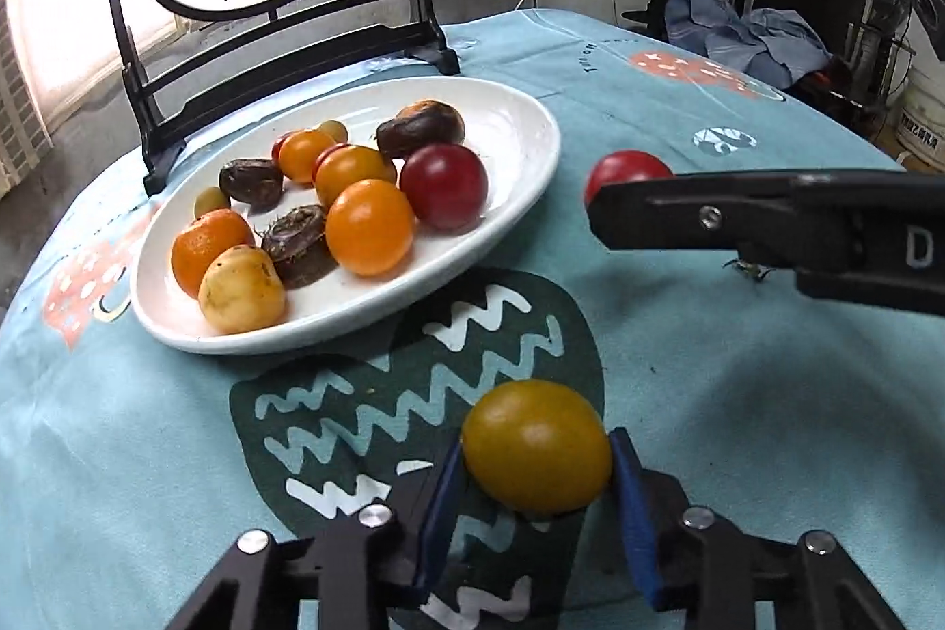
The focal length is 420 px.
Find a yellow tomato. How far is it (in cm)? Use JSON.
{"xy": [537, 445], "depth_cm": 10.0}
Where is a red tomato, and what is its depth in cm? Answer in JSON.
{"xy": [628, 171], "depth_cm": 11.6}
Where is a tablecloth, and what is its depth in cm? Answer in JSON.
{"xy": [775, 376], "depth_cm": 14.4}
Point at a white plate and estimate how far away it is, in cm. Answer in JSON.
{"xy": [522, 123], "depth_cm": 22.8}
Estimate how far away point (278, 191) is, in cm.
21.3
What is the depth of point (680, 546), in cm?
7.2
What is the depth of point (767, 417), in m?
0.134
